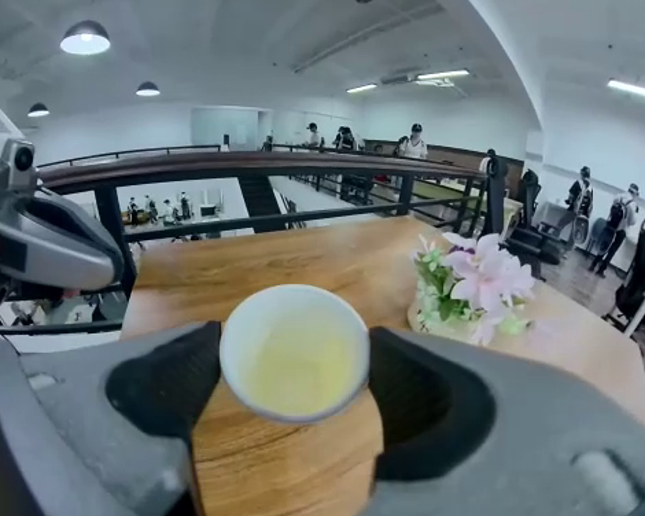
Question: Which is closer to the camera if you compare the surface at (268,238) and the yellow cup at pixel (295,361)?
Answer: the yellow cup at pixel (295,361)

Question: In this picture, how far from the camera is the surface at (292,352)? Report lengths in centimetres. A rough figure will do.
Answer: 10 cm

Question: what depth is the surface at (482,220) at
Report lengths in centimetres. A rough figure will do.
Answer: 191 cm

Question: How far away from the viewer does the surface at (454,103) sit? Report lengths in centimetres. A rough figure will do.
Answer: 403 cm

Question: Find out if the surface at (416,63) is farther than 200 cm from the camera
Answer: yep

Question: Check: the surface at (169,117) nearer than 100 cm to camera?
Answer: nope

